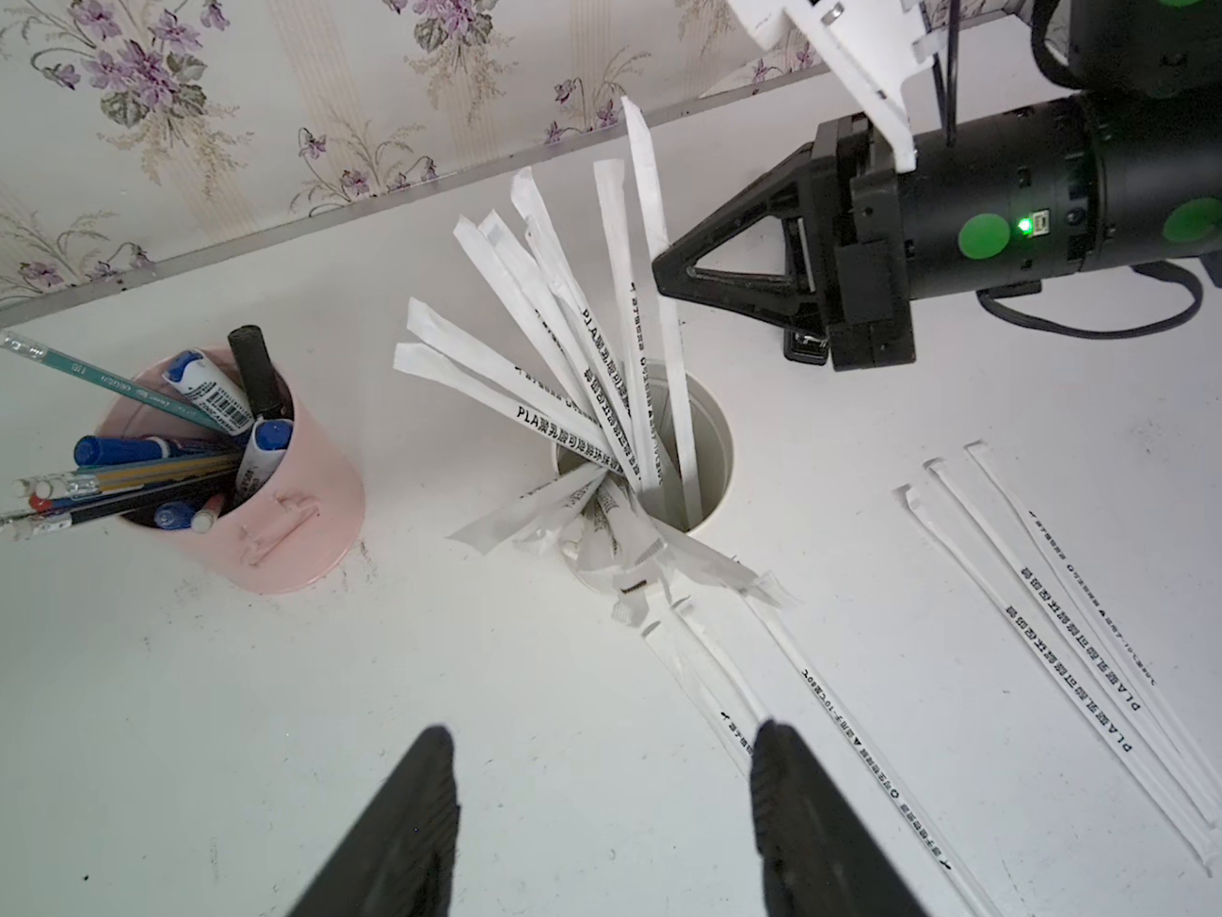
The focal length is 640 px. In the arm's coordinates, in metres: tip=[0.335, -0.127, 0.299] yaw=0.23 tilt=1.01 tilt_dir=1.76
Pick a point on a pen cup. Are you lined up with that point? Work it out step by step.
Pen cup: pixel (283, 540)
Spot straight below the gripper: (584, 787)
Error right in the picture ≈ -0.159 m
Error up in the picture ≈ 0.102 m
Picture right, in the arm's axes = (cos(yaw), sin(yaw)) = (cos(0.23), sin(0.23)) = (0.974, 0.228)
Picture up, in the arm's axes = (-sin(yaw), cos(yaw)) = (-0.228, 0.974)
Move = error right × picture right + error up × picture up = -0.159 × (0.974, 0.228) + 0.102 × (-0.228, 0.974) = (-0.178, 0.063) m
Goal = tip + move = (0.335, -0.127) + (-0.178, 0.063) = (0.157, -0.064) m
Distance to move = √((-0.178)² + 0.063²) = 0.189 m
Lined up (within 0.02 m)? 0.189 ≥ 0.02, so no
